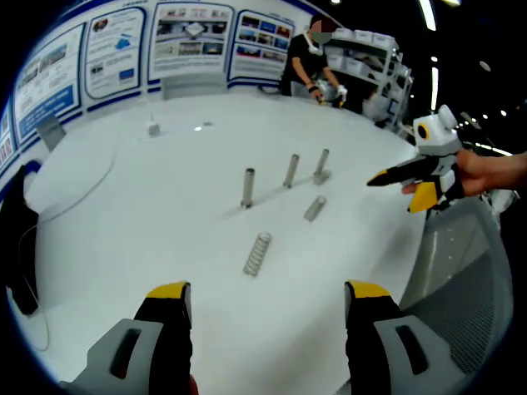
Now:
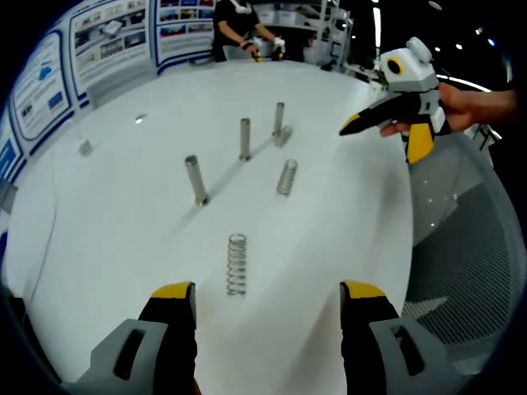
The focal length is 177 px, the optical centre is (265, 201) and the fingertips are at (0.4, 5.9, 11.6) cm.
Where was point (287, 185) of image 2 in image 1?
[313, 214]
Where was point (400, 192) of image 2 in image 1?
[407, 247]
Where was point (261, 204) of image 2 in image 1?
[290, 222]
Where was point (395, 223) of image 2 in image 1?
[393, 271]
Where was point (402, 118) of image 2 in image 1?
[423, 179]
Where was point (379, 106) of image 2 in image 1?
[405, 166]
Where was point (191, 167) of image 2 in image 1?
[248, 176]
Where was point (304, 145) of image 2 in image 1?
[337, 189]
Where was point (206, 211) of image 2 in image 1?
[246, 214]
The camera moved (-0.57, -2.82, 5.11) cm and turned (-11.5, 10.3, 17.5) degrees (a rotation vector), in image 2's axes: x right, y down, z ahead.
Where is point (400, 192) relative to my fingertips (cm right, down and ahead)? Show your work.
Match in image 1: (407, 247)
Lens distortion: too large to triangulate
Depth by eye ≈ 22.0 cm
Right of the camera ≈ 21.3 cm
Down from the camera ≈ -1.5 cm
Offset = (right, down, depth) - fingertips = (21.3, -1.5, 22.0) - (0.4, 5.9, 11.6) = (20.9, -7.4, 10.4) cm
Would the fingertips close on that exact spot? no
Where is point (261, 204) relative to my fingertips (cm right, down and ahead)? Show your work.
Match in image 1: (290, 222)
Lens distortion: small
Without the rotation = (290, 222) rotated by (11.5, -10.3, -17.5) degrees = (258, 183)
Disparity in y = 183 - 204 = -21 px
Pixels from centre = 183 - 201 = -18 px
Depth = (focal length * move down - pixels from centre * move ahead) / disparity = (177 * (-2.82) - (-18) * 5.11) / (-21) = (-499.14 - (-91.98)) / (-21) = -407.16 / (-21) = 19.4 cm
Right of the camera = (x - centre x) * depth / focal length = (261 - 265) * 19.4 / 177 = -0.4 cm
Down from the camera = (y - centre y) * depth / focal length = (204 - 201) * 19.4 / 177 = 0.3 cm
Offset = (right, down, depth) - fingertips = (-0.4, 0.3, 19.4) - (0.4, 5.9, 11.6) = (-0.8, -5.6, 7.8) cm
Would the fingertips close on that exact spot? no
